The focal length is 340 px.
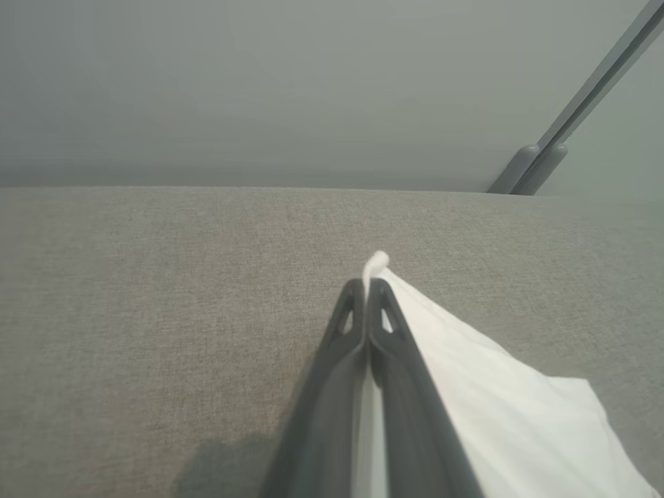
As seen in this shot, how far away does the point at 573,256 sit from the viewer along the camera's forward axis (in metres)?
0.23

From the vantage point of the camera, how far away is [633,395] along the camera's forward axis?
0.17 metres

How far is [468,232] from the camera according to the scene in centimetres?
22.1

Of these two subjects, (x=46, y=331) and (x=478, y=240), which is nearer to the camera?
(x=46, y=331)

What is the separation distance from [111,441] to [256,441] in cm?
4.7

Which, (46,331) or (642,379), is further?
(642,379)

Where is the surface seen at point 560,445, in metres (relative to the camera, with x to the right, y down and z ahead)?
(0.108, 0.094, 0.143)

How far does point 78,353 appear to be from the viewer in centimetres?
13.2

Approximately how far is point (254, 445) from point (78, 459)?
0.179 feet

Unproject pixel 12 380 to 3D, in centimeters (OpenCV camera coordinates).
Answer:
(-11.0, 4.5, 12.2)

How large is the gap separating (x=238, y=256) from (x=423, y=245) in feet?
0.35

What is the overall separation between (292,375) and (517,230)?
18.9cm

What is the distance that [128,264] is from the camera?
15.9 centimetres

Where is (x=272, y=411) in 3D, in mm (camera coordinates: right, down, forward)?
(-23, 63, 131)

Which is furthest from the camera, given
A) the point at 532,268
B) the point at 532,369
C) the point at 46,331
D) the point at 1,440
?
the point at 532,268

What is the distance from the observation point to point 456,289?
185 millimetres

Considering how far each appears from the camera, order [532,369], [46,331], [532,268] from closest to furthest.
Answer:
[46,331], [532,369], [532,268]

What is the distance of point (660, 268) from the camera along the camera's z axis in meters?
0.25

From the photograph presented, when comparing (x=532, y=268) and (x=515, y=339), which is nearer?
(x=515, y=339)

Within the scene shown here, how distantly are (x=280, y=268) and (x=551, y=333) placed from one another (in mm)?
157

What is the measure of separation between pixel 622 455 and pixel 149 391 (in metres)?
0.22

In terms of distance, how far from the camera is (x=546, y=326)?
0.597 feet

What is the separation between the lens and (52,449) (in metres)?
0.11
